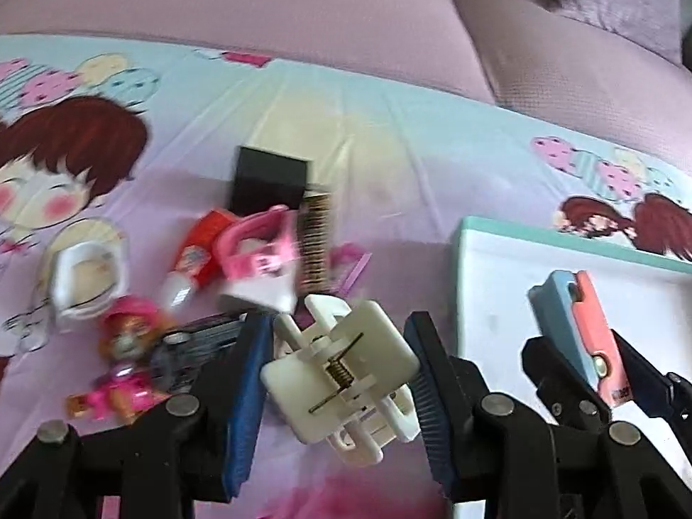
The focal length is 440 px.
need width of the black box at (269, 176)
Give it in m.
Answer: 0.047 meters.
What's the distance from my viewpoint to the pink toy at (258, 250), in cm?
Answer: 23.5 centimeters.
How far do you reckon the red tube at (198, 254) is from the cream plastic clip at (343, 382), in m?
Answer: 0.177 meters.
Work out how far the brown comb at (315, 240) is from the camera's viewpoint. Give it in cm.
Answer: 27.2 centimeters.
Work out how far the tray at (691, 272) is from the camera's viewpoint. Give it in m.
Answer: 0.306 meters.
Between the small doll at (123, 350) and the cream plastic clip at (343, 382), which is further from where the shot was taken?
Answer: The small doll.
